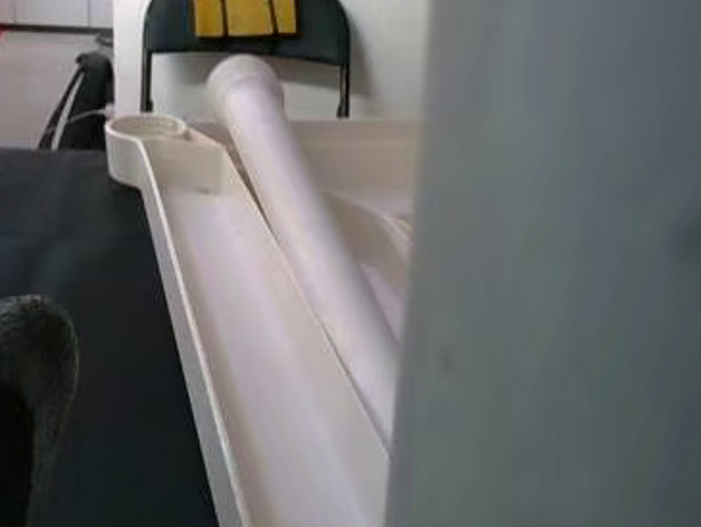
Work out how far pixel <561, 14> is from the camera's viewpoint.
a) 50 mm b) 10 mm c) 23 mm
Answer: a)
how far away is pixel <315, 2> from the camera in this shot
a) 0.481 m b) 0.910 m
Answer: b)
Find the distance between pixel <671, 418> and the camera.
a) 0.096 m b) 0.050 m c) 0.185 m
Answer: b)
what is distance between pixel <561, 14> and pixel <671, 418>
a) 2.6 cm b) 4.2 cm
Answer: a)
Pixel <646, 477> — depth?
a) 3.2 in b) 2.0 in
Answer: b)
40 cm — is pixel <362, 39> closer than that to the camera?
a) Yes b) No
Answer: b)
